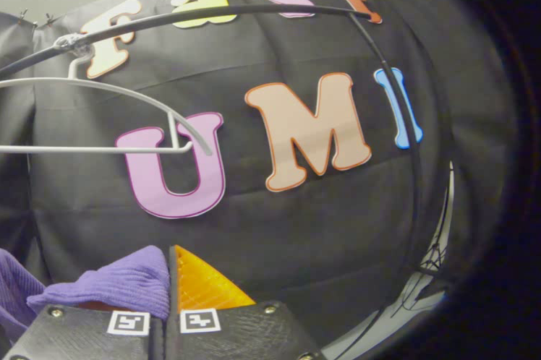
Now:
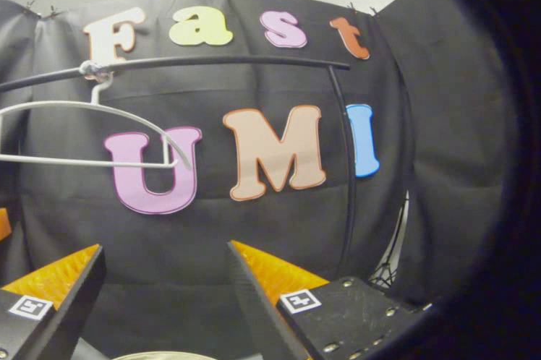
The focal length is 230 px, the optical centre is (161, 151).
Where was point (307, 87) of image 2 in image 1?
[330, 53]
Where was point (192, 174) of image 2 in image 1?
[218, 166]
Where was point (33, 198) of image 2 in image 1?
[46, 212]
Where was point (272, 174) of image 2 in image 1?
[311, 156]
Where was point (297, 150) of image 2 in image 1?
[335, 124]
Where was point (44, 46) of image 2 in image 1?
hidden
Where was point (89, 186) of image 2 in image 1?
[104, 193]
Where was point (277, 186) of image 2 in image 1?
[319, 170]
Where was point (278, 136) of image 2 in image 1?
[311, 110]
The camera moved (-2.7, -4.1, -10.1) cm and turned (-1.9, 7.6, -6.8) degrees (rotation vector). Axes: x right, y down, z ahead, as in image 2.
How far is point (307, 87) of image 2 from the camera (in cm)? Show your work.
Match in image 1: (330, 53)
Lens distortion: too large to triangulate
Depth ~ 67.3 cm
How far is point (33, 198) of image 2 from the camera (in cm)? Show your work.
Match in image 1: (46, 212)
Lens distortion: too large to triangulate
Depth ~ 69.9 cm
